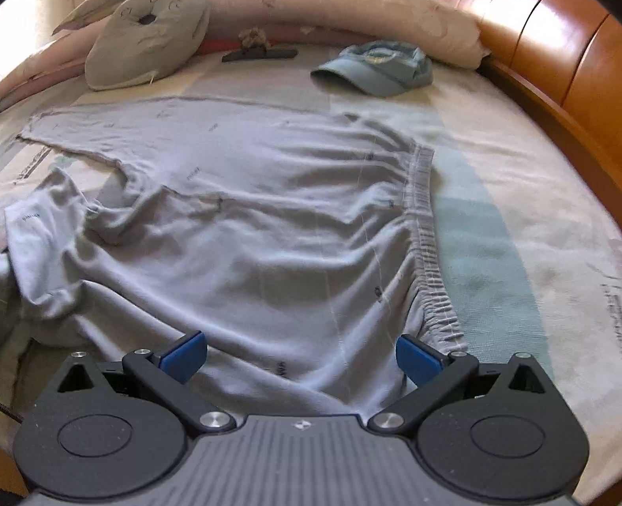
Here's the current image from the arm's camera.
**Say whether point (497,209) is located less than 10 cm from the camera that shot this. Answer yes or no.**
no

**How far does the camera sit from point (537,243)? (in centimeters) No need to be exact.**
about 23 cm

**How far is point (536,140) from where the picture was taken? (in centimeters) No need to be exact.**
about 41 cm

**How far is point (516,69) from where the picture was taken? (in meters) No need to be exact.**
about 0.55 m

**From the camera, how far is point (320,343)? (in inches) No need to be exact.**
about 7 in

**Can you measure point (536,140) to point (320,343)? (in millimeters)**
about 556 mm

